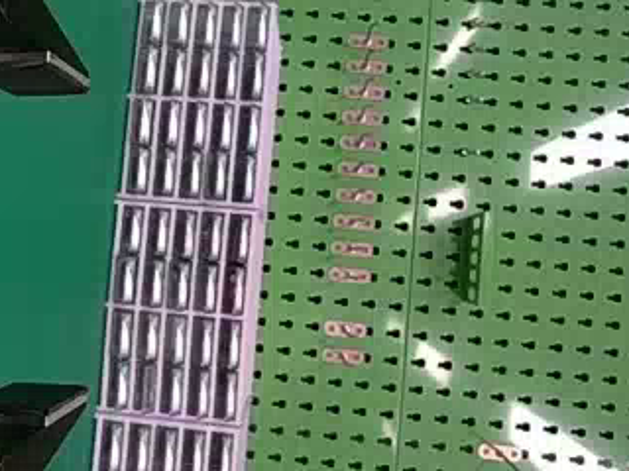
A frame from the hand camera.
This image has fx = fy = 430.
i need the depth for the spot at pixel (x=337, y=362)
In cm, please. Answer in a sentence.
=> The camera sees the spot at pixel (x=337, y=362) at a depth of 78.5 cm.
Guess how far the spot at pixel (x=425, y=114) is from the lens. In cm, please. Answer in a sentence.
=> Looking through the camera, the spot at pixel (x=425, y=114) is about 81.5 cm away.
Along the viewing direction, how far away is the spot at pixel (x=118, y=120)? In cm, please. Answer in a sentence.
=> From the viewpoint of this photo, the spot at pixel (x=118, y=120) is 63.0 cm away.
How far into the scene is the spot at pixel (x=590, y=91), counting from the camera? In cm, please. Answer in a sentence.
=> Measured from the camera, the spot at pixel (x=590, y=91) is 82.2 cm away.
